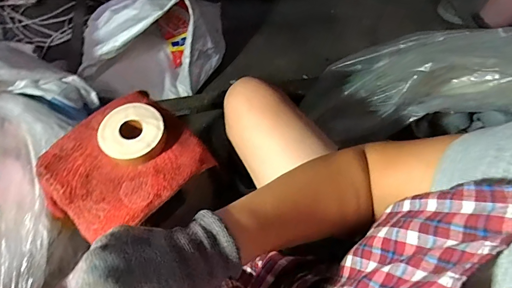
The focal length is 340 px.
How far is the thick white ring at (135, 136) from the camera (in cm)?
54.4
